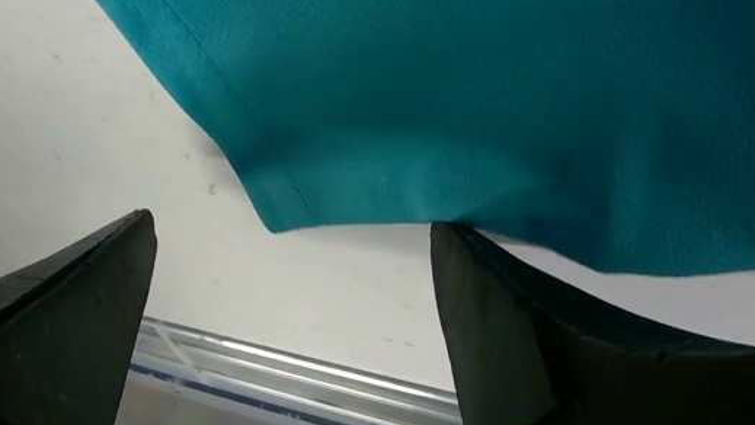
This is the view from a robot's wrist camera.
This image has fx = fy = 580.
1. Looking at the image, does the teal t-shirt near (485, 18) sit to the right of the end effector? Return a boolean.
True
